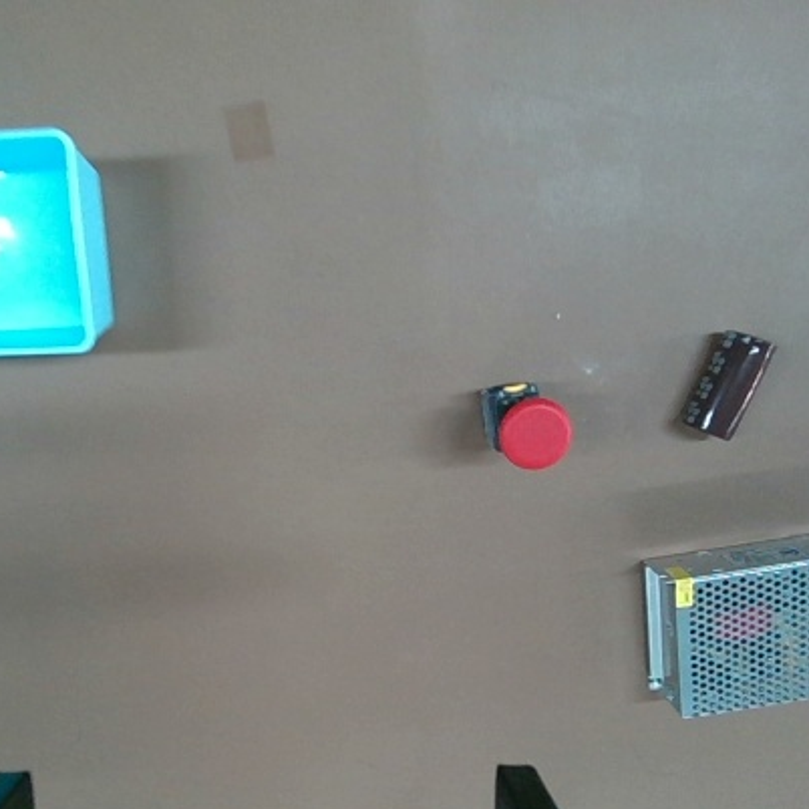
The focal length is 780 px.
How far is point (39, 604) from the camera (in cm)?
52.3
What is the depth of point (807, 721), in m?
0.548
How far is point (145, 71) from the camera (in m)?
0.435
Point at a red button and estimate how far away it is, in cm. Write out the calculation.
Position in the image: (534, 427)
Edges: (502, 445), (571, 422)
Span in pixels = √((571 − 502)² + (445 − 422)²) = 73 px
Real span ≈ 3.8 cm
Depth = focal length × real span / span in pixels = 780 × 3.8 / 73 = 40.6 cm
